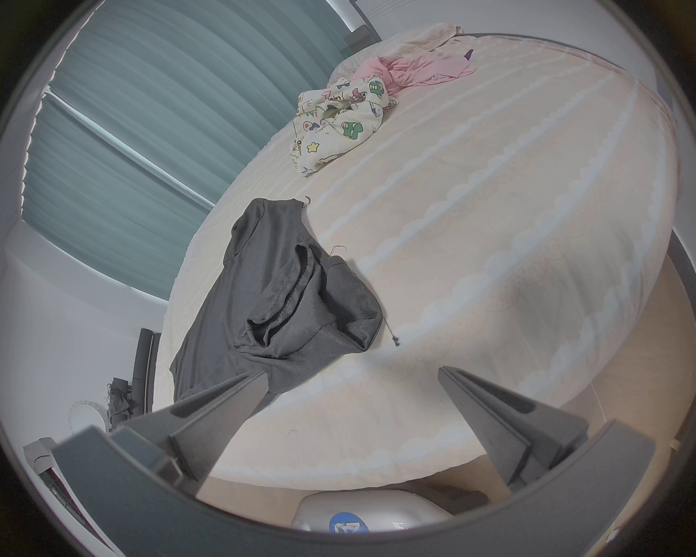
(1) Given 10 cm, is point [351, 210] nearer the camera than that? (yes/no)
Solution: No
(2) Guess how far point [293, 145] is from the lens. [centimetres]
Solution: 32.5 cm
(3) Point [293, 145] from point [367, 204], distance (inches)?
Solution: 9.9 in
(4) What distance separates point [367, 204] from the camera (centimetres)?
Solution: 21.3 cm
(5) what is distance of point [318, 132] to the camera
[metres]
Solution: 0.291 m
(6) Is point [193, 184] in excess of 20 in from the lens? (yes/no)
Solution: Yes
